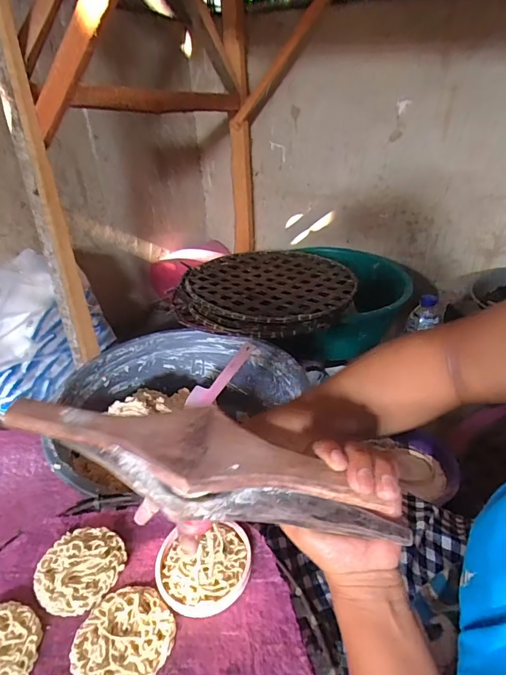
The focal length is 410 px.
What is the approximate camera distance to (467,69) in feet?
2.783

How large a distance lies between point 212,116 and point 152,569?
1.143 meters

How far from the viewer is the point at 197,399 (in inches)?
28.15

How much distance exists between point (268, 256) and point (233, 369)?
49.4 cm

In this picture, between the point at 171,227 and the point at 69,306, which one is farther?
the point at 171,227

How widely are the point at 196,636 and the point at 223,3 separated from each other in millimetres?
1280

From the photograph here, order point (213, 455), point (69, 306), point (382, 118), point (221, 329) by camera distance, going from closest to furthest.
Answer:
point (213, 455), point (69, 306), point (221, 329), point (382, 118)

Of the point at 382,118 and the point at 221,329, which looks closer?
the point at 221,329

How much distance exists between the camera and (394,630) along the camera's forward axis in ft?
0.860

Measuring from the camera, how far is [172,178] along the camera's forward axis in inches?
49.08

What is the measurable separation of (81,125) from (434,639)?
104.1 centimetres

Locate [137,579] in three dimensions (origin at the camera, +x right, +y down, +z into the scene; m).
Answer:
(-0.107, 0.224, 0.377)

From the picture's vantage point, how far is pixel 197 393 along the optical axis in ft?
2.336

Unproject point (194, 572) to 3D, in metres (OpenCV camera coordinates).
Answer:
(-0.053, 0.213, 0.369)

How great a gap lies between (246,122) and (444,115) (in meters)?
0.484

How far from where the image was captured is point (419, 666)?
0.822 feet

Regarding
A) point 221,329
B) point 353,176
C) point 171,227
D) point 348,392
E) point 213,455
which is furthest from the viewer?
point 171,227

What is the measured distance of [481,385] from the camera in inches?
13.78

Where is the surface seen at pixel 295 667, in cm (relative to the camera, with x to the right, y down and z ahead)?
(3.3, 25.8, 31.8)

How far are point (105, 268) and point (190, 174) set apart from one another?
17.60 inches

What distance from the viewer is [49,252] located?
669 mm

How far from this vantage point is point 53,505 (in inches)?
27.79

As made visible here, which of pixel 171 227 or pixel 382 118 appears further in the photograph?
pixel 171 227
